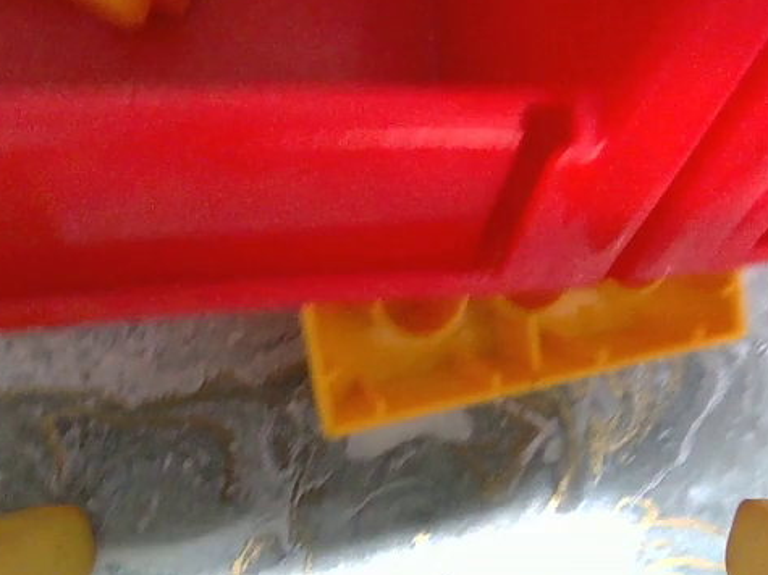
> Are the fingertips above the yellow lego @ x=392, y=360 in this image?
No.
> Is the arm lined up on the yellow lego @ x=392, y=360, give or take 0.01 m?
No.
